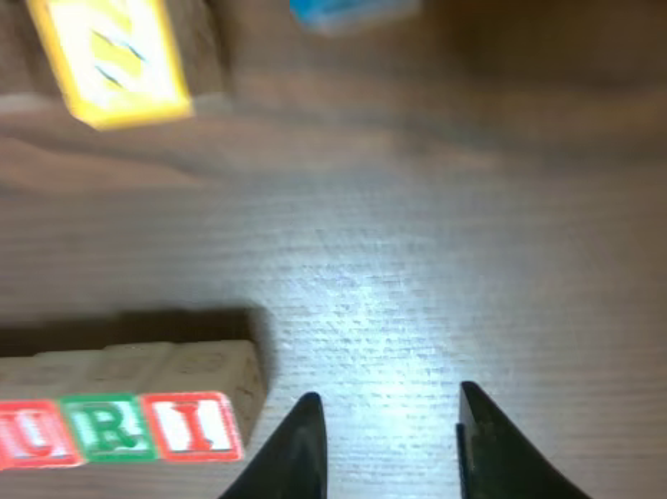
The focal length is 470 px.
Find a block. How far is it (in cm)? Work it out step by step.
Location: (207, 385)
Opposite edges: (142, 401), (263, 401)
Apparent size = 263 - 142 = 121 px
Real size ≈ 4.2 cm
Distance = focal length * real size / apparent size = 470 * 4.2 / 121 = 16.3 cm
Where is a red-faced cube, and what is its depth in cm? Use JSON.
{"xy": [26, 425], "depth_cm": 16.0}
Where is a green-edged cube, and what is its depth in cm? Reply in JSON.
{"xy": [109, 428], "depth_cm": 15.8}
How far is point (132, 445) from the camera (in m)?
0.160
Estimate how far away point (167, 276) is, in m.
0.167
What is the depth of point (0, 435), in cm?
16.2
